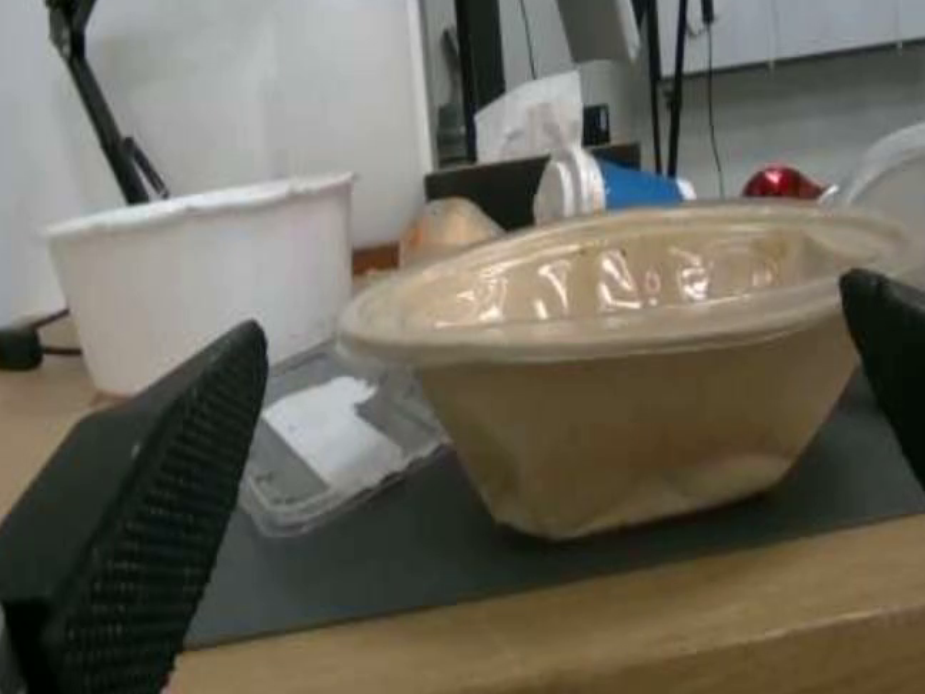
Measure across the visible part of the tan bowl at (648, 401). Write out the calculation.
Actual size ≈ 11.2 cm
Edges: (606, 214), (674, 515)
Apparent size = sqrt((674 - 606)^2 + (515 - 214)^2) = 309 px
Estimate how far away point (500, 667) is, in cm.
18.9
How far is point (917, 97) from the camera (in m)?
3.064
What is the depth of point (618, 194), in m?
0.523
